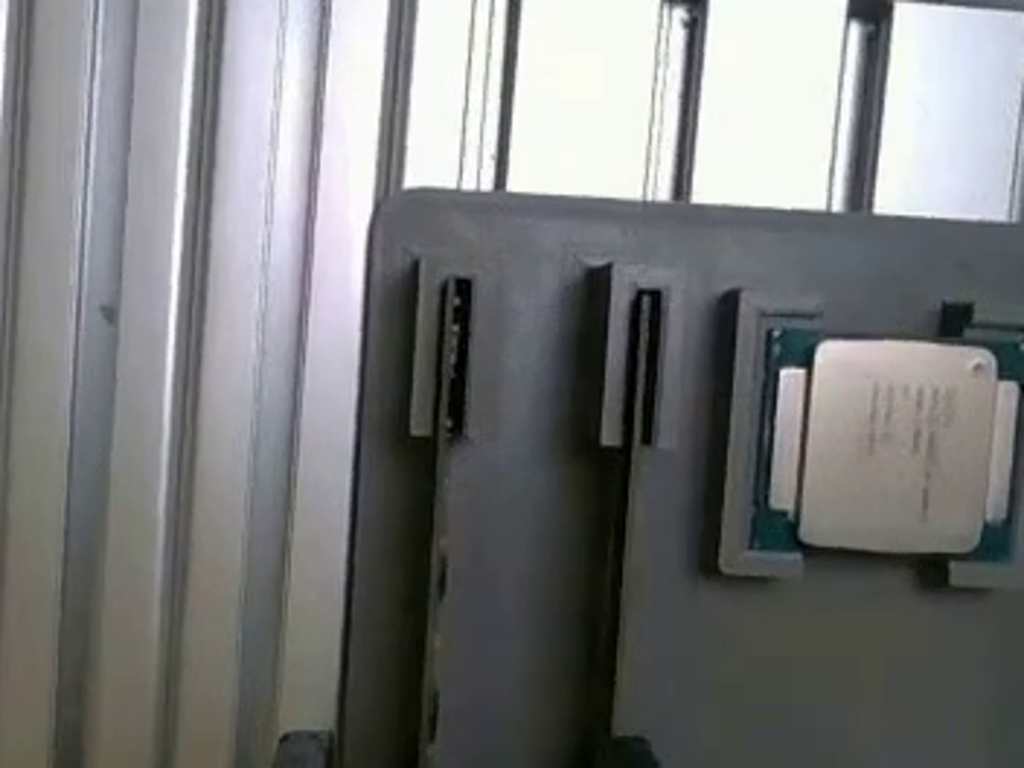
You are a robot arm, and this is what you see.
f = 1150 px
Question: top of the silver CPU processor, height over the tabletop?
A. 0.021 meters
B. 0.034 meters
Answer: A

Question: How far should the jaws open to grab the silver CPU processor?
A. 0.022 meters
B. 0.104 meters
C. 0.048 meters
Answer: C

